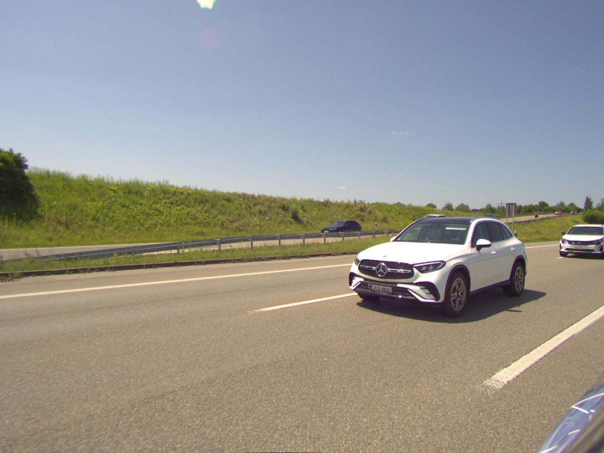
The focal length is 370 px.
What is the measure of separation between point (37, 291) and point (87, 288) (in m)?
0.94

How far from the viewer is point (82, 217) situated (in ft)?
79.8

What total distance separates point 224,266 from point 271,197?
29.7m

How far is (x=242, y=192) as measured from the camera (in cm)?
3898

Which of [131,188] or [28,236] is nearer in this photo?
[28,236]

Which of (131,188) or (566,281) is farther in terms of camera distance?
(131,188)

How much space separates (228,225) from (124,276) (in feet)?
73.3

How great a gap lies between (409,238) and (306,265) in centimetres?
575

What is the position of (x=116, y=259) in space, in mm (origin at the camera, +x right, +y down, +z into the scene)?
(-6121, 1046, 12089)

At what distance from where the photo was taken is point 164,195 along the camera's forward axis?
1241 inches

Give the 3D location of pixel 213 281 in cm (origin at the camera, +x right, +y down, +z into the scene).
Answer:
(-224, 134, 932)

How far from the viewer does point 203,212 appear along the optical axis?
3186 centimetres

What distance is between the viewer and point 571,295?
8365 mm

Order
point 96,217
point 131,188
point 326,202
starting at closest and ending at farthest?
1. point 96,217
2. point 131,188
3. point 326,202

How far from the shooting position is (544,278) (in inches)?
436

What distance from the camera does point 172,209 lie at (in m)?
30.4

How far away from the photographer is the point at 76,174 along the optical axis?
2820 cm

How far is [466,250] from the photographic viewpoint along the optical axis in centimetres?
656

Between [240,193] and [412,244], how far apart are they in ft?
109

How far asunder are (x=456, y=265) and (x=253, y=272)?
6.37 m

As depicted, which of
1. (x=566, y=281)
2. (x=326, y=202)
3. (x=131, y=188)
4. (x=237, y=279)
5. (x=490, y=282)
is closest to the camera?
(x=490, y=282)

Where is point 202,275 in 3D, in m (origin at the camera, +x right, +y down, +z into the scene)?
(-2.84, 1.32, 10.53)

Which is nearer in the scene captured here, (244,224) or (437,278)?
(437,278)
